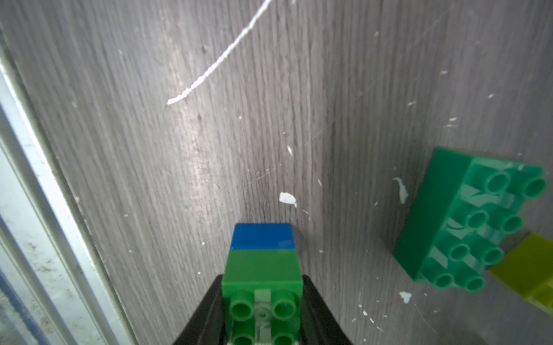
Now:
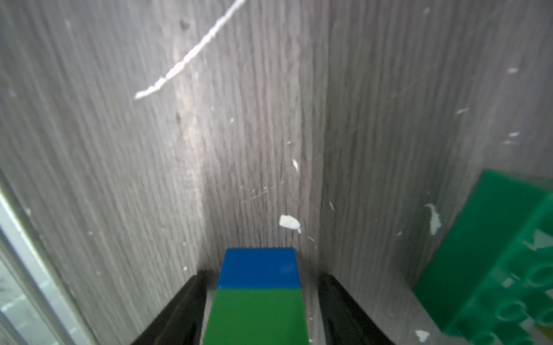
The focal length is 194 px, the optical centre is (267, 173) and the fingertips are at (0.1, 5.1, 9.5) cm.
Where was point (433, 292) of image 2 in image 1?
[406, 251]
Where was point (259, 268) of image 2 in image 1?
[265, 234]
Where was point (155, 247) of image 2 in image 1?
[179, 226]
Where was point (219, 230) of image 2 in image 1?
[231, 208]
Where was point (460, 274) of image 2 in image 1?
[423, 231]
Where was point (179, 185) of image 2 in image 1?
[199, 171]
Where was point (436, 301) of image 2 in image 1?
[408, 257]
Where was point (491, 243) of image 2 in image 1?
[442, 202]
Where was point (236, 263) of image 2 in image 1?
[244, 233]
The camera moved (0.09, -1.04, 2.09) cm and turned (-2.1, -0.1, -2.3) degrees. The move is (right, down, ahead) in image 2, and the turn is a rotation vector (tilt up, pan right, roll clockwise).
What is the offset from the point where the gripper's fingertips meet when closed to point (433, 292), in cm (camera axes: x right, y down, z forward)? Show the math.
Same point in image 1: (406, 251)
Lens distortion: small
Corrected for the turn = (406, 251) rotated by (2.1, 0.1, 2.3) degrees = (401, 248)
Shift in y = 248 - 292 = -44 px
Pixels from centre = 248 - 173 = 75 px
Depth = (focal length * move down - pixels from centre * move ahead) / shift = (194 * (-1.04) - 75 * 2.09) / (-44) = (-201.76 - 156.75) / (-44) = -358.51 / (-44) = 8.1 cm
Right of the camera ≈ 7.0 cm
Down from the camera ≈ 4.7 cm
From the fingertips = (right, down, depth) - fingertips = (7.0, 4.7, 8.1) - (0.1, 5.1, 9.5) = (6.9, -0.4, -1.4) cm
Between the fingers? no
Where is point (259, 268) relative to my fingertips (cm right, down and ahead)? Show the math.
Same point in image 1: (265, 234)
Lens distortion: small
Corrected for the turn = (265, 234) rotated by (2.1, 0.1, 2.3) degrees = (263, 226)
Shift in y = 226 - 268 = -42 px
Pixels from centre = 226 - 173 = 53 px
Depth = (focal length * move down - pixels from centre * move ahead) / shift = (194 * (-1.04) - 53 * 2.09) / (-42) = (-201.76 - 110.77) / (-42) = -312.53 / (-42) = 7.4 cm
Right of the camera ≈ -0.3 cm
Down from the camera ≈ 3.4 cm
From the fingertips = (right, down, depth) - fingertips = (-0.3, 3.4, 7.4) - (0.1, 5.1, 9.5) = (-0.4, -1.7, -2.1) cm
Between the fingers? no
